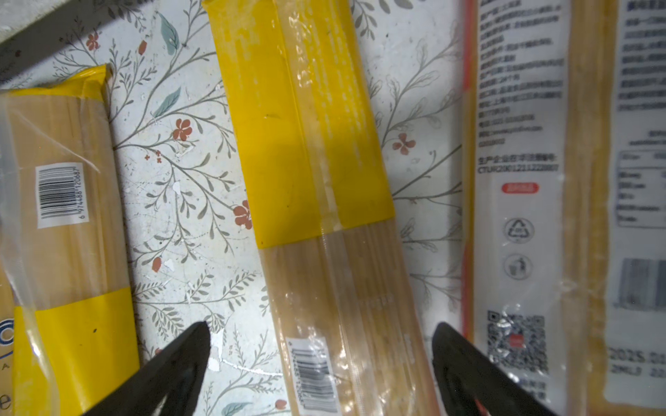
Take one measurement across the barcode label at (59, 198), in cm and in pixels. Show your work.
Real span ≈ 3.8 cm
Edges: (55, 163), (63, 225)
Apparent span = √((63 - 55)² + (225 - 163)²) = 63 px
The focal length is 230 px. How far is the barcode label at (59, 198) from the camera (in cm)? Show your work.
Depth = focal length · real span / apparent span = 230 · 3.8 / 63 = 13.9 cm
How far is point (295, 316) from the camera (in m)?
0.123
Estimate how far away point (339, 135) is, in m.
0.122
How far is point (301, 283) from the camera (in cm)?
12.2
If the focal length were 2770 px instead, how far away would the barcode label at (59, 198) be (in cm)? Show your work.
Depth = focal length · real span / apparent span = 2770 · 3.8 / 63 = 167.1 cm
